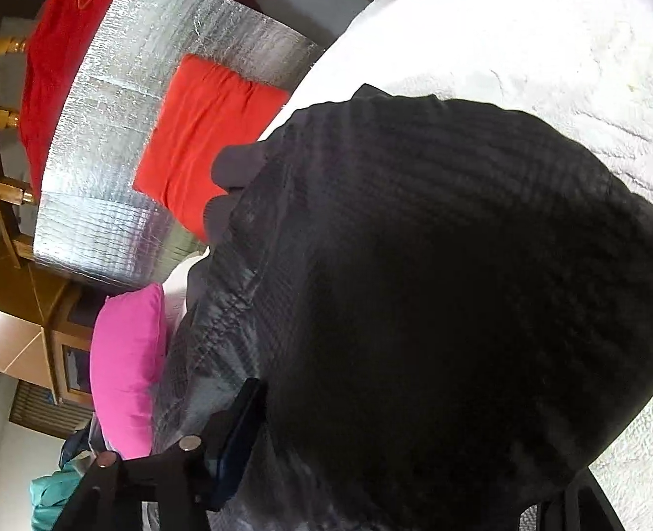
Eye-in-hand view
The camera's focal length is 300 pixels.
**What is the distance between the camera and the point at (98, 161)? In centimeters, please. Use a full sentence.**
The point at (98, 161) is at a depth of 66.7 cm.

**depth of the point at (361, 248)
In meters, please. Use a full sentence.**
The distance between the lens and the point at (361, 248) is 0.107 m.

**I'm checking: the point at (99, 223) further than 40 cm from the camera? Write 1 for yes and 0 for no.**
1

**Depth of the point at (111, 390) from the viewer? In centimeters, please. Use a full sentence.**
The point at (111, 390) lies at roughly 43.2 cm from the camera.

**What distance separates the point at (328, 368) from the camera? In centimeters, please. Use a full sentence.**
The range from the camera to the point at (328, 368) is 9.4 cm.

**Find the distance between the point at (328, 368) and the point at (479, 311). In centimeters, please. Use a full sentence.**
The point at (328, 368) and the point at (479, 311) are 5.0 cm apart.

